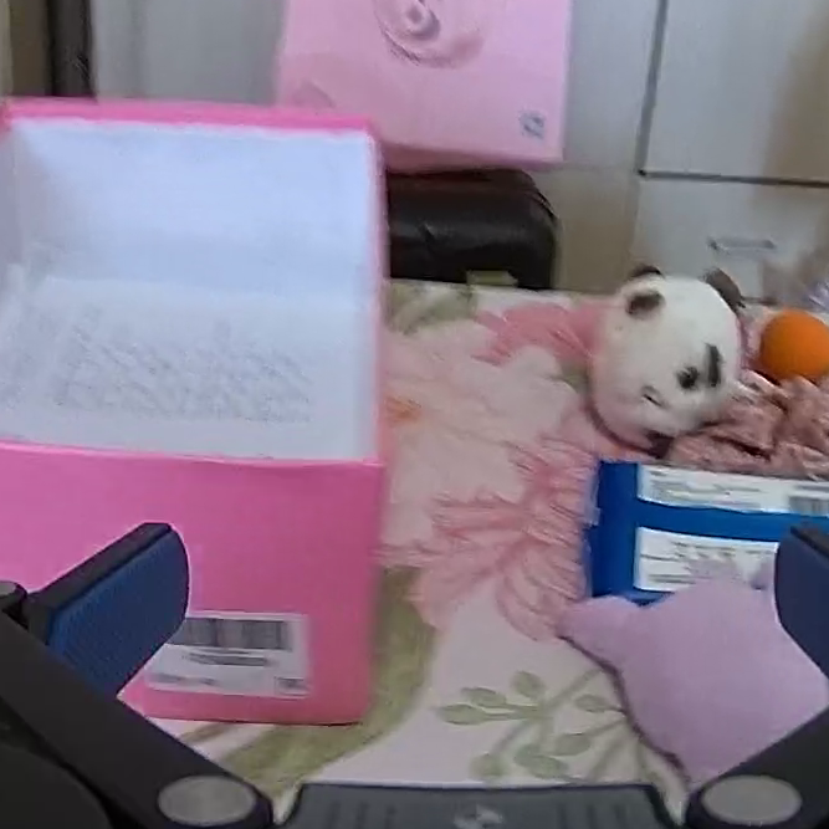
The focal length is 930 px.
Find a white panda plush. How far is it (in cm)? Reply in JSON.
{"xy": [675, 352], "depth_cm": 40.1}
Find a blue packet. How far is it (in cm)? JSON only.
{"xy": [725, 526], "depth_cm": 35.2}
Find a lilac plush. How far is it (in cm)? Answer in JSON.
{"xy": [700, 656], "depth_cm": 27.6}
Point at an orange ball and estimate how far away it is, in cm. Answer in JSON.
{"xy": [799, 346], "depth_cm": 47.9}
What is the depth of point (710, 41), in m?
1.13
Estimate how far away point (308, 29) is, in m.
0.96
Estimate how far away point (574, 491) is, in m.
0.40
